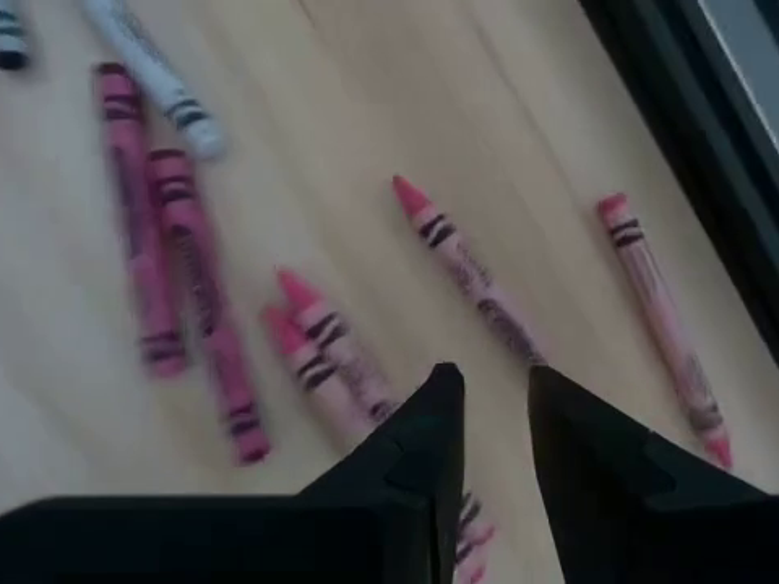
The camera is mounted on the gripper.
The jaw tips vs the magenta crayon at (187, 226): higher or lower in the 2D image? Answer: lower
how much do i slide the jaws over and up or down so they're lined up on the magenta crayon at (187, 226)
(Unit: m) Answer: left by 0.078 m, up by 0.025 m
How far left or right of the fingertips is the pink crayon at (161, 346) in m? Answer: left by 0.083 m
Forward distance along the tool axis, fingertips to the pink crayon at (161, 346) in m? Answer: approximately 0.024 m
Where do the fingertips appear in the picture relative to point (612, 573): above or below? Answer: above
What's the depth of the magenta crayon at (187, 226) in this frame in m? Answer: approximately 0.135 m
